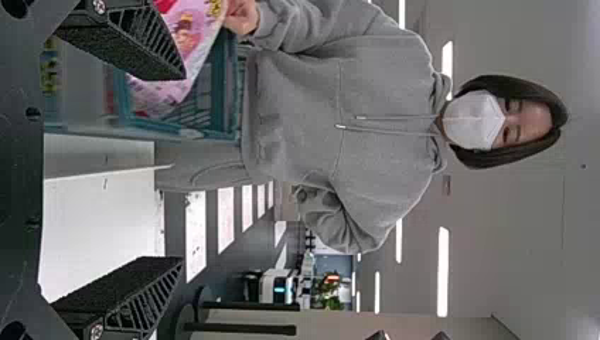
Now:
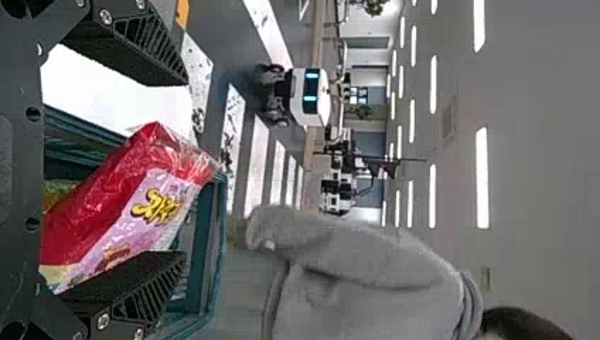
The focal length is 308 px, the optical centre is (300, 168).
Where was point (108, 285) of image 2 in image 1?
on the gripper
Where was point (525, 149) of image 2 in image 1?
[487, 59]
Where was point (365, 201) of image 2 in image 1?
hidden
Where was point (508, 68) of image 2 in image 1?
out of view
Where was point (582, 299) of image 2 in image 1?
[523, 188]
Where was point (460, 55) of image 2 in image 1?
out of view
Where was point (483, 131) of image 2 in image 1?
[449, 45]
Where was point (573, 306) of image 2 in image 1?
[516, 195]
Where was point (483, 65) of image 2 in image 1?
out of view
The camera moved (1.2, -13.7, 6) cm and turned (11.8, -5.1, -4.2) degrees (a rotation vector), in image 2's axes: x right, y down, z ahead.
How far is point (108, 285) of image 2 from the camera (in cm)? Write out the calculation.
Same point in image 1: it moves with the camera, so can't triangulate
Depth ≈ 16.5 cm
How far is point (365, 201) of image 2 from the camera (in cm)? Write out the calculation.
Same point in image 1: hidden, so can't triangulate
Depth ≈ 1115.2 cm
